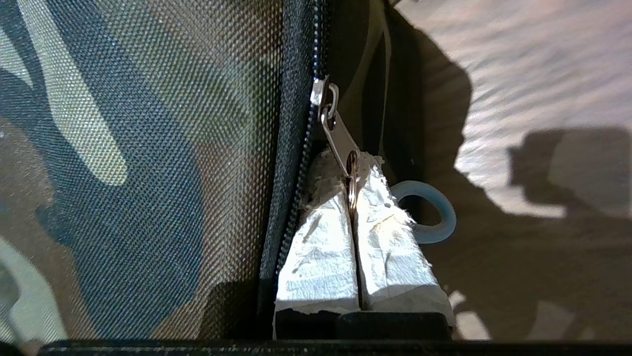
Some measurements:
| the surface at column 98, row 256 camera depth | 11.3 centimetres |
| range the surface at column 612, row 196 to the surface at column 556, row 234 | 3.5 centimetres |
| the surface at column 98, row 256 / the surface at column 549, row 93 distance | 24.5 centimetres |
